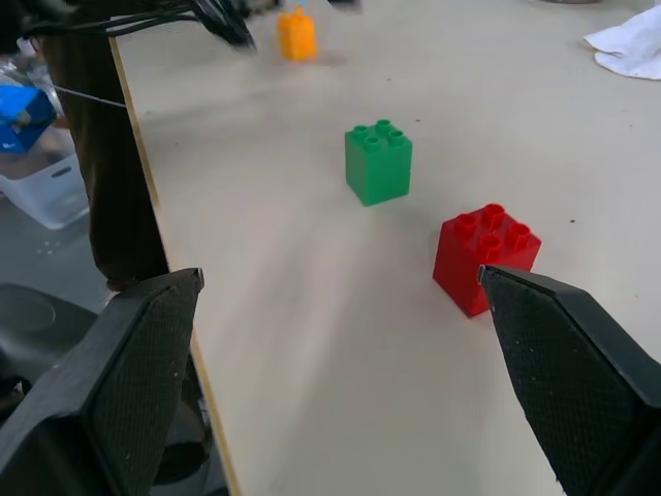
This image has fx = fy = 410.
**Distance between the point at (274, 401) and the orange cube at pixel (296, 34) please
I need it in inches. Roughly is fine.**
15

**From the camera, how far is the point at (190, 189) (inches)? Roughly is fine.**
11

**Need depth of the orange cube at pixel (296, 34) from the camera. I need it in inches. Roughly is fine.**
17

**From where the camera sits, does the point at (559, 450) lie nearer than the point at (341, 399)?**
yes

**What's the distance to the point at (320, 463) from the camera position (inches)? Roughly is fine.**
6

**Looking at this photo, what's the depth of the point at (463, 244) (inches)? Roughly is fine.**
7

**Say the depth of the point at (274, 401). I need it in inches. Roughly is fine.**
7

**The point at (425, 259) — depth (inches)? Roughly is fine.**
9

